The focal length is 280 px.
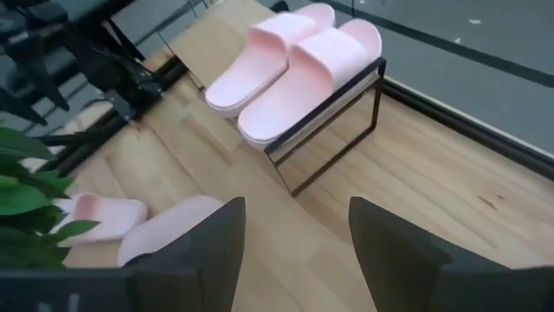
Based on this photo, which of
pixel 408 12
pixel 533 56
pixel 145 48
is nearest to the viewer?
pixel 533 56

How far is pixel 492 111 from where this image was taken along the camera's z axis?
134.7 cm

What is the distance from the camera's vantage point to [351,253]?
435 mm

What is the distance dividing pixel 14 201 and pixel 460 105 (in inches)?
66.21

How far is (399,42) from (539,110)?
80.3 centimetres

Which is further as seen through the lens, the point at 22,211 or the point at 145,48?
the point at 145,48

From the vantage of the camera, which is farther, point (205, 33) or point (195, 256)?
point (205, 33)

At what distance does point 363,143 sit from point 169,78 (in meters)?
0.550

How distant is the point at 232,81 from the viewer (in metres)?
0.436

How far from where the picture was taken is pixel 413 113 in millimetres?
519

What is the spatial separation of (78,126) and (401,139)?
843 mm

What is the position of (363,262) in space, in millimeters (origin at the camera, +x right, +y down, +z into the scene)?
(30, 35, 93)

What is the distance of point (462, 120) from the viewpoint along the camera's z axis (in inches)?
18.60

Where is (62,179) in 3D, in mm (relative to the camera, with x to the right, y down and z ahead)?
(-189, 20, 248)

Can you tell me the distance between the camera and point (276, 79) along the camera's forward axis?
0.422 m

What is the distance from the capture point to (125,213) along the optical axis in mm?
571

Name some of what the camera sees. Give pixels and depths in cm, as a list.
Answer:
- shelf (325,102): 36.3 cm

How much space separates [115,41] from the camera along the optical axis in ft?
3.037
